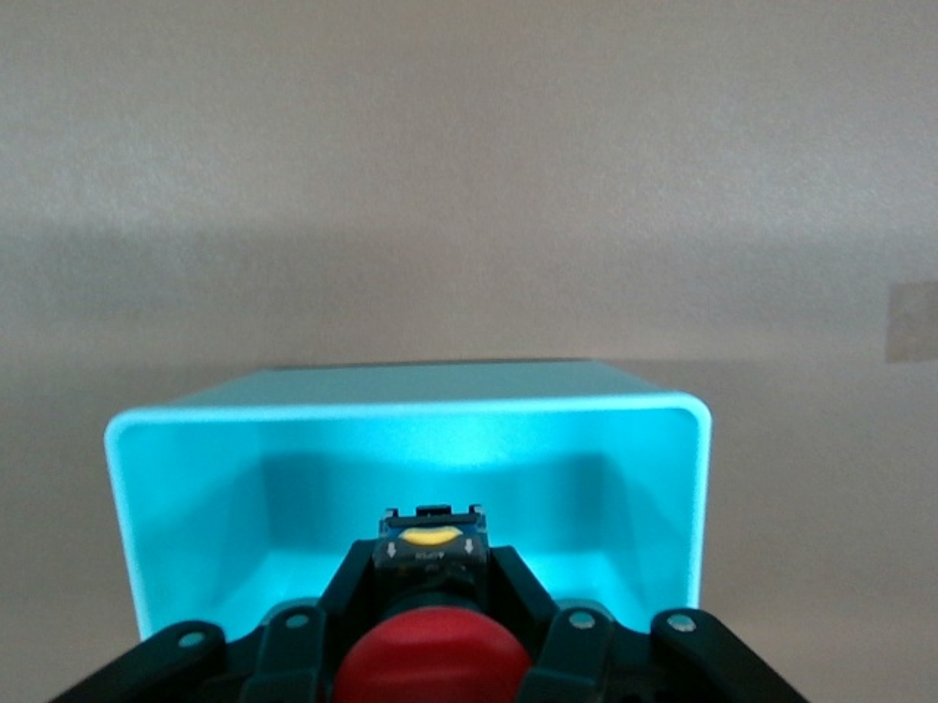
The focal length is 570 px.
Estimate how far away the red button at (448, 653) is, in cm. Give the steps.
Physical span ~ 3.3 cm
Opposite edges: (349, 653), (526, 653)
Span in pixels = 526 - 349 = 177 px
Depth = focal length * physical span / span in pixels = 570 * 3.3 / 177 = 10.6 cm
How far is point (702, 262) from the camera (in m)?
0.198
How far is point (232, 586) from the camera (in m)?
0.189
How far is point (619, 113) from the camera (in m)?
0.187
